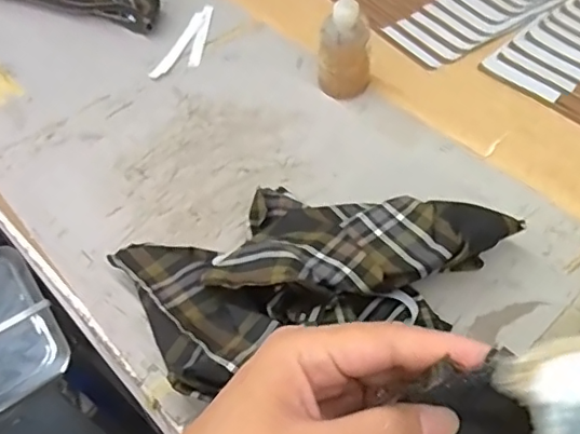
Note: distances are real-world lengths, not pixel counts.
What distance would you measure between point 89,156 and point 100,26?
270mm

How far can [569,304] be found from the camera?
0.593 m

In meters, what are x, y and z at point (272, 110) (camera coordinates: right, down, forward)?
(-0.023, -0.131, 0.770)

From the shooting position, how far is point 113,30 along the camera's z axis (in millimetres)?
887

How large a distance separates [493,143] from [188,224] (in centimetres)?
36.6

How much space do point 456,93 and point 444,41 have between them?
9.2cm

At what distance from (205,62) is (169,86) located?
6.8 cm

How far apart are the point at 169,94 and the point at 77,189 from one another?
0.183 metres

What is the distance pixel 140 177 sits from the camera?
70.6cm

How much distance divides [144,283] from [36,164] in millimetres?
247

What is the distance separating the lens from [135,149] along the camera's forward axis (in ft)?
2.397

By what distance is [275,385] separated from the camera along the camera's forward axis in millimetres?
221

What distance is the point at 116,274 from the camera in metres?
0.610

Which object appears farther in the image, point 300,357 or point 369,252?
point 369,252

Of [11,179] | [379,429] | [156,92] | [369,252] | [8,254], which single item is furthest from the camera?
[8,254]

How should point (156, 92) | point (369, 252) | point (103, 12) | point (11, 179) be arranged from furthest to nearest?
point (103, 12), point (156, 92), point (11, 179), point (369, 252)

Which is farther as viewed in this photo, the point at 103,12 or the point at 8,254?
the point at 8,254

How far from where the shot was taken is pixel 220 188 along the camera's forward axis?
27.27 inches

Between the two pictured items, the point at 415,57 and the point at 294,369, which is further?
the point at 415,57

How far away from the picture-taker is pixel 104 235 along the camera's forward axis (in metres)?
0.656

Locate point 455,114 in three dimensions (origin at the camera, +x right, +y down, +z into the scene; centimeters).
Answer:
(20.0, -12.2, 75.3)

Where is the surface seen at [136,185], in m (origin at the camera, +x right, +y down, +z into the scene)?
(-0.178, -0.035, 0.700)

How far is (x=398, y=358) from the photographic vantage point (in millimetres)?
222
